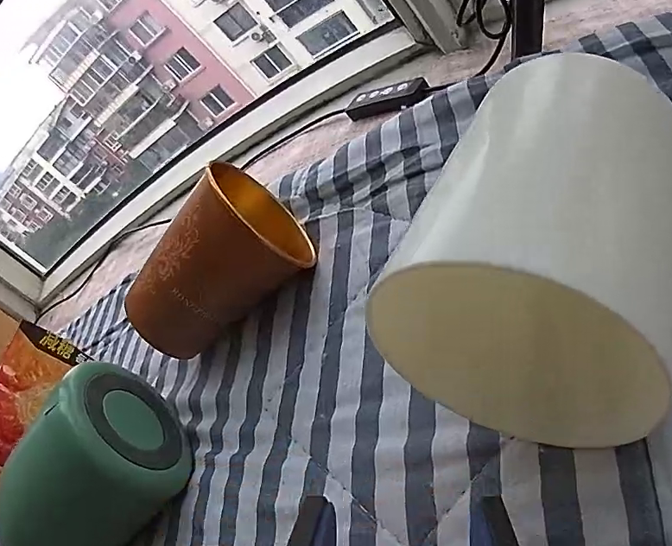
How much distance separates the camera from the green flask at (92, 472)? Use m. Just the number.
0.19
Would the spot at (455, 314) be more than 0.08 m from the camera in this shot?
yes
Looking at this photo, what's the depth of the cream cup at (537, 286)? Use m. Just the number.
0.09
